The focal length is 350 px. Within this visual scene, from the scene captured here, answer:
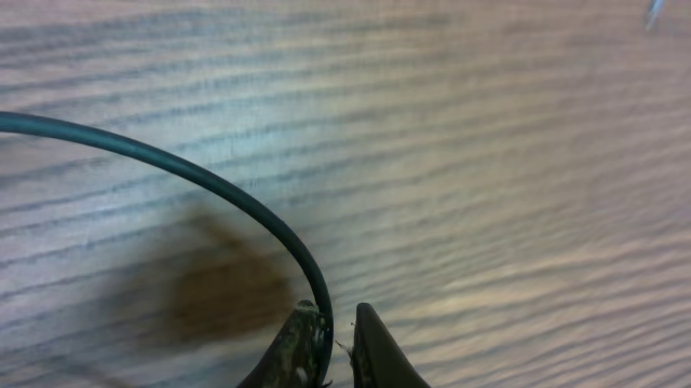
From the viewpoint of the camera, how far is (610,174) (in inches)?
7.19

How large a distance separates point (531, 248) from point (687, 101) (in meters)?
0.151

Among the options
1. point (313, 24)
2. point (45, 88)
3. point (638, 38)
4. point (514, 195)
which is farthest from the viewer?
point (638, 38)

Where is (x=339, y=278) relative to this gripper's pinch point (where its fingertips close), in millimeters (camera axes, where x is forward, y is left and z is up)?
(38, 1, 2)

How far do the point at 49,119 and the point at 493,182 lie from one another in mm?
170

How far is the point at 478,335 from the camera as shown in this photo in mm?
148

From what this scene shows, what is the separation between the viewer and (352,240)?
0.136 metres

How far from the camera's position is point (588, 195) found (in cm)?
17.6

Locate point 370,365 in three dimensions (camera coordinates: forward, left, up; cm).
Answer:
(6.4, -0.5, -3.2)

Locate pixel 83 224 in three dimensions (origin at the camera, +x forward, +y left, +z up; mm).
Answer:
(110, 82, -10)

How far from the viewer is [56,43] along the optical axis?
0.113m

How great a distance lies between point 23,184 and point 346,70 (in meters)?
0.116

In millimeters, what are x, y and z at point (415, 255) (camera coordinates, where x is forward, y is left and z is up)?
(144, -30, -26)

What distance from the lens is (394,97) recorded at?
14.9 centimetres

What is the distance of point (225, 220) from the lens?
4.84 inches

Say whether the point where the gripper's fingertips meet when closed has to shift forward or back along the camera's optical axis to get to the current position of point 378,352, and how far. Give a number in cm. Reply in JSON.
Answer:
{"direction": "back", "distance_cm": 2.8}

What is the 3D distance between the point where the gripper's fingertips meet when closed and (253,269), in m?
0.043

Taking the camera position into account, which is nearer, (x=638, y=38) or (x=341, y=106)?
(x=341, y=106)

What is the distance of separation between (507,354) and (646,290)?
0.093 m

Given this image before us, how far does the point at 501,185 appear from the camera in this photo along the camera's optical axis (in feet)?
0.526

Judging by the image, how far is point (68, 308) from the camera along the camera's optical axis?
0.107 meters

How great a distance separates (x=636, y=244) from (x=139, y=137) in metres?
0.237

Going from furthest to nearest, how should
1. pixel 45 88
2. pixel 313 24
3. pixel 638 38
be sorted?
pixel 638 38
pixel 313 24
pixel 45 88

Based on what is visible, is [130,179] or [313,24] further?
[313,24]

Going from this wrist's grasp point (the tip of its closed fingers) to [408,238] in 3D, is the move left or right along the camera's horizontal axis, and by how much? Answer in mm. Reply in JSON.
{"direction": "right", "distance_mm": 27}

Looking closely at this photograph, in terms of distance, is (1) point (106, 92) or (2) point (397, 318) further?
(2) point (397, 318)

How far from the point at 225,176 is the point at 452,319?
0.354 feet
